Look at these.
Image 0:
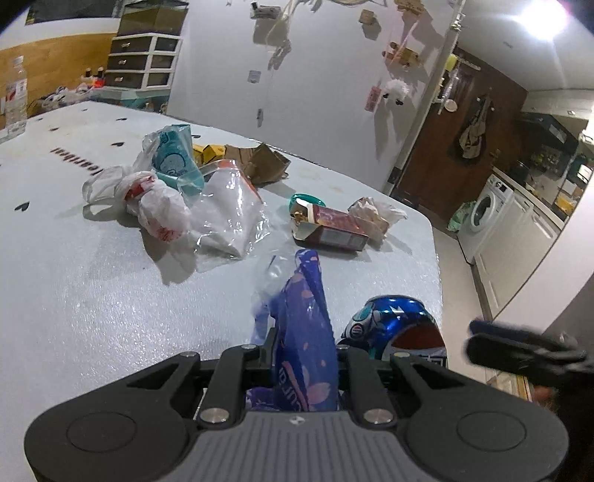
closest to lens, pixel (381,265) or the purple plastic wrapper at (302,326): purple plastic wrapper at (302,326)
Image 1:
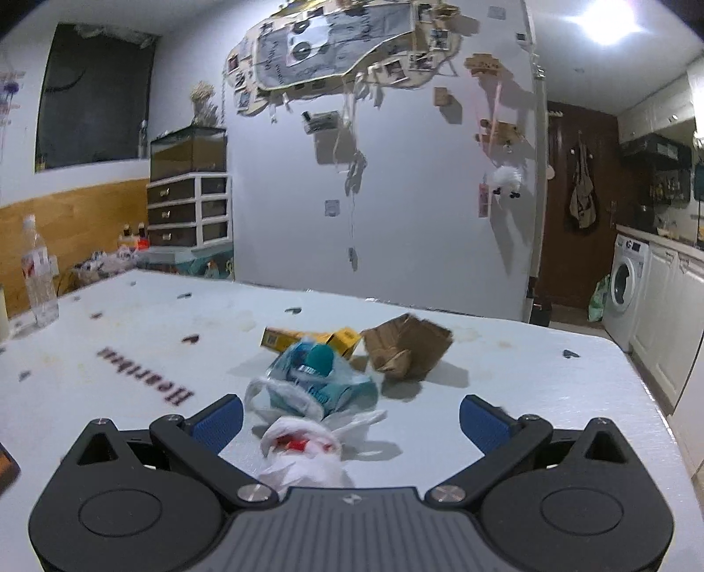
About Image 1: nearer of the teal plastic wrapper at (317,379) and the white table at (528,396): teal plastic wrapper
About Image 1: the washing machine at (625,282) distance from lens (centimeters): 185
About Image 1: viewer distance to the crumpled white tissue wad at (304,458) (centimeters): 18
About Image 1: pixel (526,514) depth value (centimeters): 5
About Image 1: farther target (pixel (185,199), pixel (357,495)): pixel (185,199)
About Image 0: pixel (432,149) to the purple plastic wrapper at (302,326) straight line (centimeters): 315
